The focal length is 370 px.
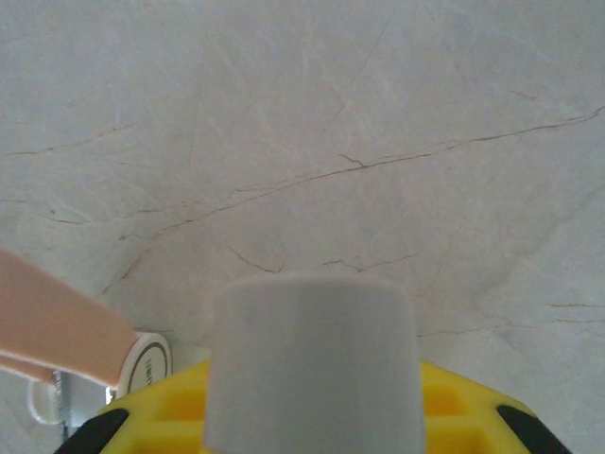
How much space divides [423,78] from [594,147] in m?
0.047

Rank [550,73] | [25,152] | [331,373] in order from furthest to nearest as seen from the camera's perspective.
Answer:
1. [25,152]
2. [550,73]
3. [331,373]

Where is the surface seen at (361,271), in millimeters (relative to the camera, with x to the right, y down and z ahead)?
(18, 12, 107)

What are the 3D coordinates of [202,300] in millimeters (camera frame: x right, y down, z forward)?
(-29, 22, 114)

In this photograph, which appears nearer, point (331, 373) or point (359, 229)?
point (331, 373)

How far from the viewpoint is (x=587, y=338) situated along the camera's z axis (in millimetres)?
101

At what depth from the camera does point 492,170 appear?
9.9cm

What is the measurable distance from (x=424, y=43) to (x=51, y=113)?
112mm

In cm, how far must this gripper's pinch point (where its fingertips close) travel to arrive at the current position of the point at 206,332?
3.7

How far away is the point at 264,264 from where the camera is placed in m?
0.110

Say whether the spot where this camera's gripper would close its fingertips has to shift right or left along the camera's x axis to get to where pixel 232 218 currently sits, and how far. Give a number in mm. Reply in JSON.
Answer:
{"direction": "left", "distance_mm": 21}

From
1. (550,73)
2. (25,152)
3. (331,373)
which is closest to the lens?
(331,373)

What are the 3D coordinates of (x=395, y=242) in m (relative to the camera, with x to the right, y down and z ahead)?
(0.027, 0.004, 0.104)

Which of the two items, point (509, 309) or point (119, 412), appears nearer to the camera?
point (119, 412)

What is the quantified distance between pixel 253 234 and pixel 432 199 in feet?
0.169

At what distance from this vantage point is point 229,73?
10.6cm

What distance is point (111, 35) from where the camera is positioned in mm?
109

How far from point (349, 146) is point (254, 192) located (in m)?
0.030

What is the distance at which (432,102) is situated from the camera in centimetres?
9.9

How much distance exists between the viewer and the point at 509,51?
3.76 inches

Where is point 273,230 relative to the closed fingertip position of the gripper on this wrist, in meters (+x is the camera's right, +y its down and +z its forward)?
(-0.009, -0.034, 0.016)

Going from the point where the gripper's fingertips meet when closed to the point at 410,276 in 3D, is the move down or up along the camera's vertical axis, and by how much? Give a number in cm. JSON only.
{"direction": "up", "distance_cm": 2.1}

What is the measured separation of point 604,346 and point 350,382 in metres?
0.090

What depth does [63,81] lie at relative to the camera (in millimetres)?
112

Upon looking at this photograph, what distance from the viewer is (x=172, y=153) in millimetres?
110

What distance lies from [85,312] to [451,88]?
0.344 ft
